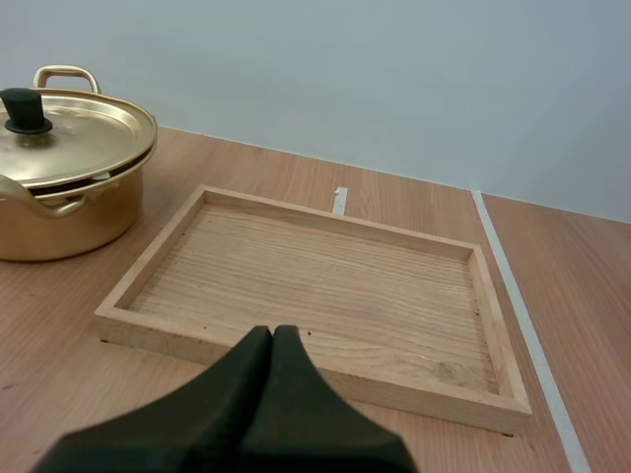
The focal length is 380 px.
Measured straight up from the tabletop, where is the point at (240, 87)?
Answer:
6.8 cm
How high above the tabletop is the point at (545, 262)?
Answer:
0.0 cm
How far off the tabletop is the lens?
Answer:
21.5 cm
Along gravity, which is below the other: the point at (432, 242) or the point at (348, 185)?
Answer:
The point at (348, 185)
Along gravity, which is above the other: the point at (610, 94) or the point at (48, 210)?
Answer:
The point at (610, 94)
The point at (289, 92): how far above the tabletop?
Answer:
7.3 cm
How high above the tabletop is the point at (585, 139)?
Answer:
8.9 cm
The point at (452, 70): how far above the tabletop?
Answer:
13.0 cm
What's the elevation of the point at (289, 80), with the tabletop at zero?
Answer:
8.7 cm
